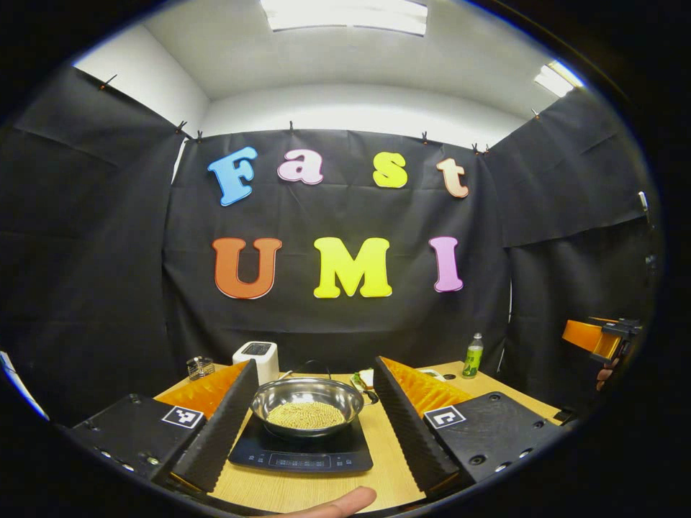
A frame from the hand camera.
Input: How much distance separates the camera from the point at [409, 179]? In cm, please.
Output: 117.1 centimeters
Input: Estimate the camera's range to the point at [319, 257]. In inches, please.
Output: 39.6 inches
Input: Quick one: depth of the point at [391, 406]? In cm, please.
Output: 10.1 centimeters
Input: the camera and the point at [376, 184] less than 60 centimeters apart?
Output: nope
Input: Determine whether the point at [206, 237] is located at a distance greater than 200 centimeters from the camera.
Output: nope
